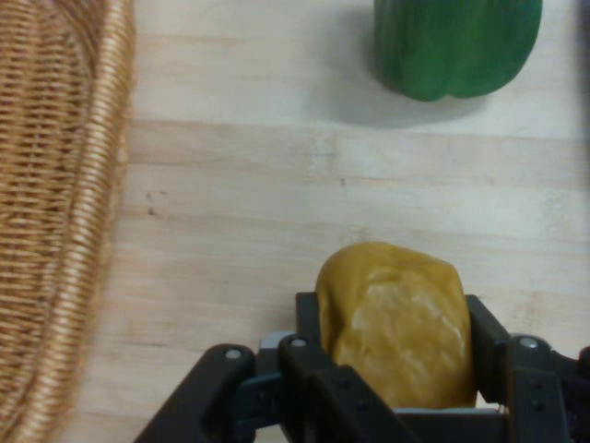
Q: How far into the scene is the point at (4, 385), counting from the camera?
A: 25.7 cm
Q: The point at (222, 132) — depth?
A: 27.7 cm
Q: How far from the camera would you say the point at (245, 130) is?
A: 27.6 cm
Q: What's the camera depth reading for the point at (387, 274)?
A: 16.4 cm
